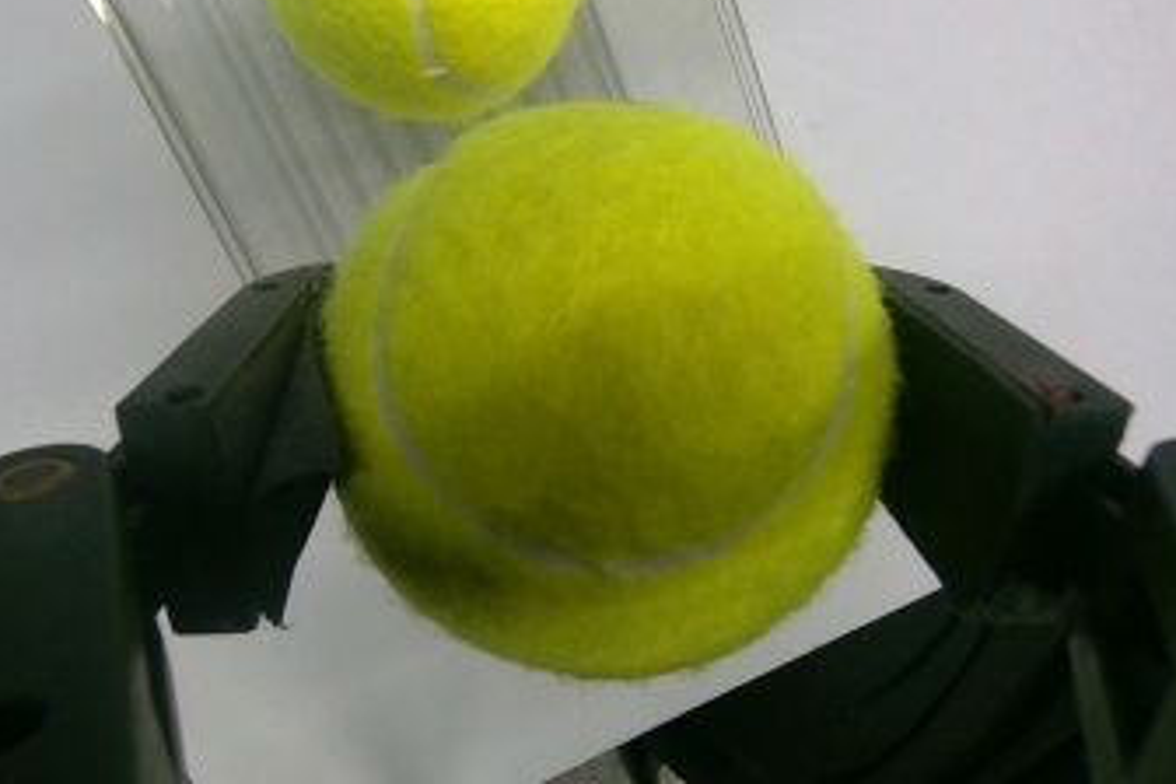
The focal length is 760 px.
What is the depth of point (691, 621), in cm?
7.5
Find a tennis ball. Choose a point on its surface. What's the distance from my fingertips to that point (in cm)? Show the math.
Where the fingertips would meet: pixel (593, 331), depth ≈ 10.8 cm
Tennis ball: pixel (428, 22), depth ≈ 13.8 cm
Ahead = object depth - fingertip depth = 13.8 - 10.8 = 3.0 cm
Right of the fingertips ≈ -2.9 cm
Down from the fingertips ≈ -5.8 cm
Distance = sqrt(ahead^2 + right^2 + down^2) = sqrt(3.0^2 + (-2.9)^2 + (-5.8)^2) = 7.1 cm
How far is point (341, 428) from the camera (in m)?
0.082
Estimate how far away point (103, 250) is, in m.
0.194
